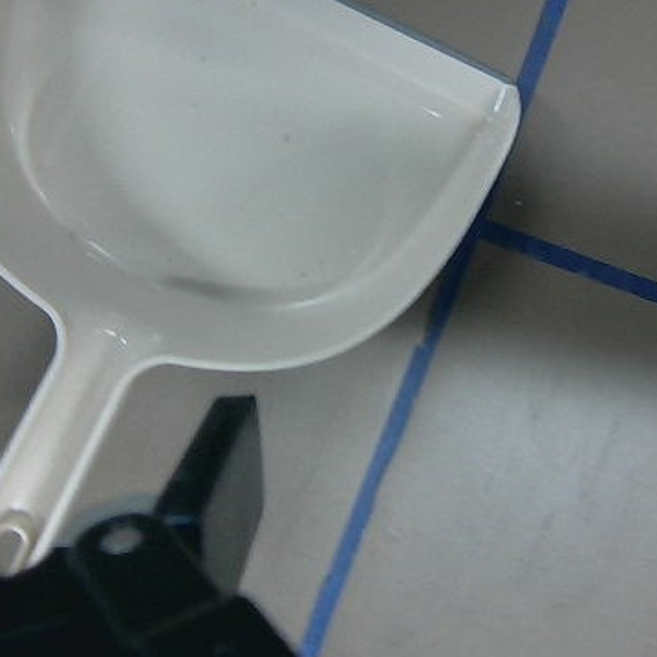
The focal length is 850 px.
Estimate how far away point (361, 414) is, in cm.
39.7
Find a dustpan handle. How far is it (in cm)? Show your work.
Location: (97, 355)
Endpoints: (16, 429), (86, 465)
Size in the image = sqrt((86 - 16)**2 + (465 - 429)**2) = 79 px
Physical size ~ 3.1 cm
Distance = focal length * physical size / size in the image = 850 * 3.1 / 79 = 33.4 cm
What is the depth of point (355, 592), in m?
0.40
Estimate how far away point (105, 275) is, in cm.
36.6
